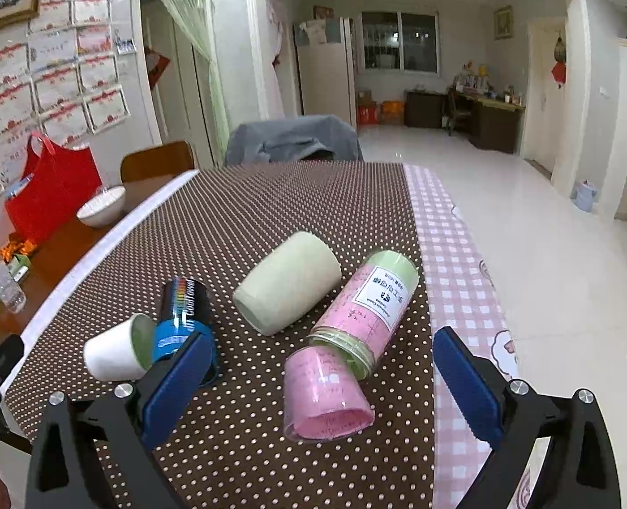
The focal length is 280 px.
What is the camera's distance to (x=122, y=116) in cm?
108.3

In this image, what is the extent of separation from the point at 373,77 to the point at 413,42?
1.020 m

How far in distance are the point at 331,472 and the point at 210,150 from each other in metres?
2.588

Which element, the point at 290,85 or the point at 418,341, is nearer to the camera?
the point at 418,341

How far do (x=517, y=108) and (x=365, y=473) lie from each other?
13.509 feet

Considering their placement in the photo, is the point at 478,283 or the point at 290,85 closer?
the point at 478,283

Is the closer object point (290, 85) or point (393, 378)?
point (393, 378)

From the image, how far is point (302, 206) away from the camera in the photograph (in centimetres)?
53.0

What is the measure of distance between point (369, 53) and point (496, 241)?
405.0cm

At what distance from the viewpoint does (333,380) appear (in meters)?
0.190

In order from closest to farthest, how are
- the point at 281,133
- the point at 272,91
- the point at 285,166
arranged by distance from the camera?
the point at 285,166 < the point at 281,133 < the point at 272,91

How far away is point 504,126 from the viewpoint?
2778 mm

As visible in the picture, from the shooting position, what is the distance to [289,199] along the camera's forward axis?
0.559m

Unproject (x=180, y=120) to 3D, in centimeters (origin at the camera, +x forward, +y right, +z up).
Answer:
(204.9, -119.0, 118.9)

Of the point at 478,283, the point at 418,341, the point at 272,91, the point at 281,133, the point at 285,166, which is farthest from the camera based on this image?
the point at 272,91

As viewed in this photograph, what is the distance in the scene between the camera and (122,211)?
644 millimetres

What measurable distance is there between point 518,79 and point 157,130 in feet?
13.989

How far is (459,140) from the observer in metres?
3.416

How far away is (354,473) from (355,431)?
39mm

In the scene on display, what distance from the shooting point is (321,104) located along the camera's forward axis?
338.7cm

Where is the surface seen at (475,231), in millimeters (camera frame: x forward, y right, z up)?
(1613, 1074, 152)

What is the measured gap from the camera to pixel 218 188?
2.150 feet

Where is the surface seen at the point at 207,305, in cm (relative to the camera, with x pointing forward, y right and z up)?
(28.5, -11.7, -5.6)
